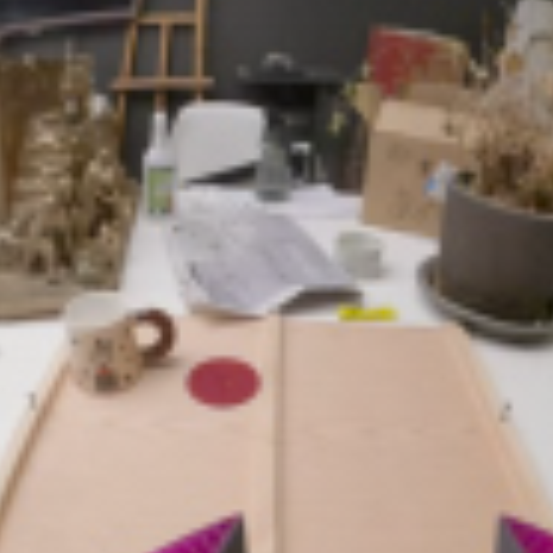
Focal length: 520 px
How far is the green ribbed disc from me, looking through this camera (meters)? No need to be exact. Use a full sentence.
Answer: I can't answer that: there isn't a green ribbed disc in the photo.
